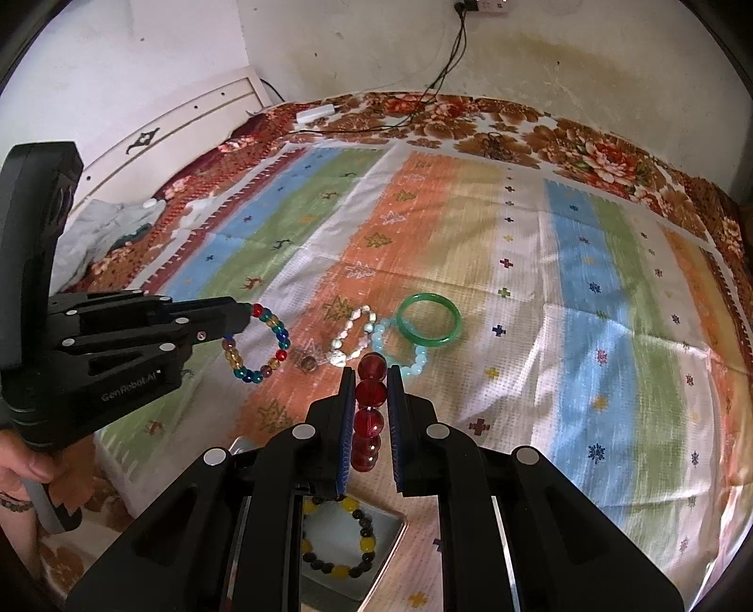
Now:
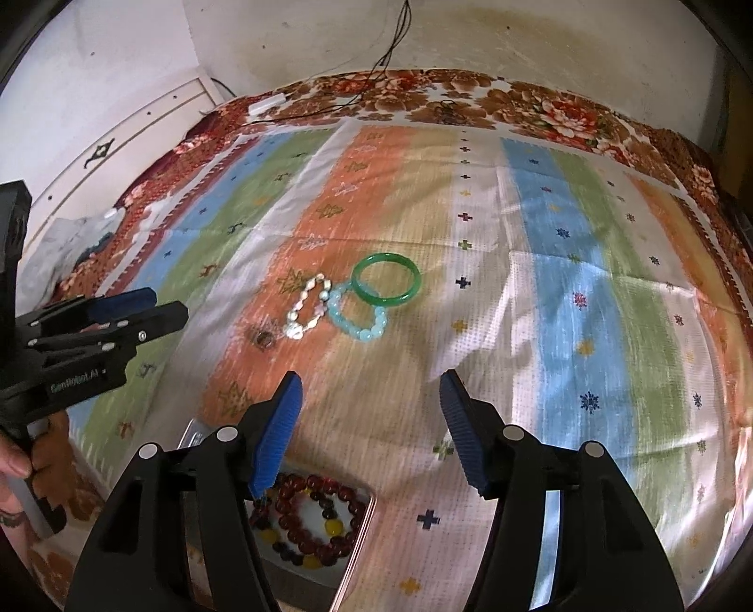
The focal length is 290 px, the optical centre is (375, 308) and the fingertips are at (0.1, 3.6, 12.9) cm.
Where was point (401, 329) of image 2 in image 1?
[438, 370]
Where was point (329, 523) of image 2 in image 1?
[364, 541]
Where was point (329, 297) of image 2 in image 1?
[373, 330]
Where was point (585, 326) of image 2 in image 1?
[602, 383]
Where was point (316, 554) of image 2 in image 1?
[346, 566]
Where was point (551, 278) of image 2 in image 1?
[579, 334]
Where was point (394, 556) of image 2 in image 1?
[407, 573]
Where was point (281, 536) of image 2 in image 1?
[313, 547]
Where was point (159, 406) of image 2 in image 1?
[195, 412]
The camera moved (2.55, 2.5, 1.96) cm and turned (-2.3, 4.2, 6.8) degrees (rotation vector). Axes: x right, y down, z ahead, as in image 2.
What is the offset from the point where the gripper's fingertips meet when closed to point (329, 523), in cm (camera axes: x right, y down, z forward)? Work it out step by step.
In image 1: (364, 541)
Lens distortion: too large to triangulate
Estimated depth ~ 17.3 cm
Right of the camera ~ -3.5 cm
Down from the camera ~ 16.2 cm
Offset = (right, down, depth) - fingertips = (-3.5, 16.2, 17.3) - (0.1, 3.6, 12.9) = (-3.6, 12.6, 4.4) cm
If I closed now, would that point be between the fingertips? no
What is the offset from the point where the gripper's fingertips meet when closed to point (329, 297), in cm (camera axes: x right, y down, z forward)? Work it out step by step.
In image 1: (373, 330)
Lens distortion: small
Without the rotation = (373, 330) rotated by (2.3, -4.2, -6.8) degrees = (354, 320)
Parallax in x = 354 - 329 = 25 px
Pixels from centre = 354 - 375 = -21 px
Depth = (focal length * move right - pixels from centre * move ahead) / parallax = (290 * 2.55 - (-21) * 1.96) / 25 = (739.5 - (-41.16)) / 25 = 780.66 / 25 = 31.2 cm
Right of the camera = (x - centre x) * depth / focal length = (329 - 375) * 31.2 / 290 = -4.9 cm
Down from the camera = (y - centre y) * depth / focal length = (297 - 308) * 31.2 / 290 = -1.2 cm
Offset = (right, down, depth) - fingertips = (-4.9, -1.2, 31.2) - (0.1, 3.6, 12.9) = (-5.0, -4.8, 18.3) cm
If I closed now, would that point be between the fingertips? no
